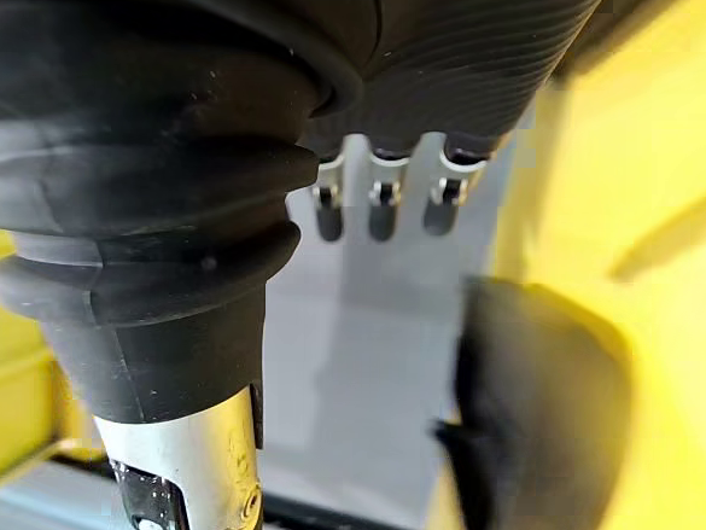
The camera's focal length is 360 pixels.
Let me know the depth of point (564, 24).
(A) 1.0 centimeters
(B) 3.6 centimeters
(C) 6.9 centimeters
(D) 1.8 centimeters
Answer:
C
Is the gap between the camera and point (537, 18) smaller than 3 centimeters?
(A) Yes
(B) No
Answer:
B
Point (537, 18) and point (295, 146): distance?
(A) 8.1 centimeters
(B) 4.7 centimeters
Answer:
B
